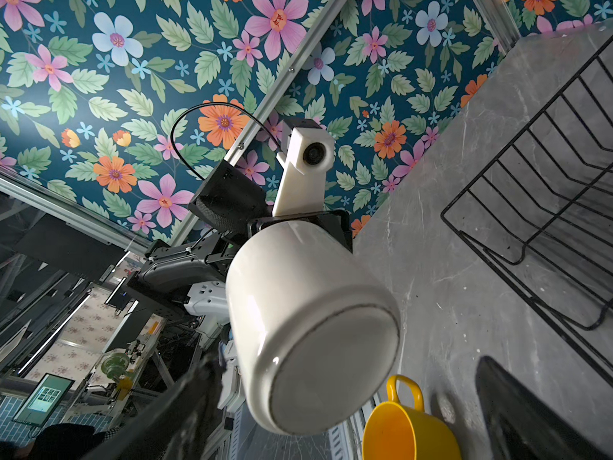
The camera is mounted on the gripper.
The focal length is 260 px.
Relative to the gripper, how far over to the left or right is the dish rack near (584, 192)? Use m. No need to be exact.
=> 0.33 to the right
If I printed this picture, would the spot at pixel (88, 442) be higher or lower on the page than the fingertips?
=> lower
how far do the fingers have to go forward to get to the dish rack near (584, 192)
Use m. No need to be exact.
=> 0.27
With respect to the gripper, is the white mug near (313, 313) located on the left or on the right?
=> left
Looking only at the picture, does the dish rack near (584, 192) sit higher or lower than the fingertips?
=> higher
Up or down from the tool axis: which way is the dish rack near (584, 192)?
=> down
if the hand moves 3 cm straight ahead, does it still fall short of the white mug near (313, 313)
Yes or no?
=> no
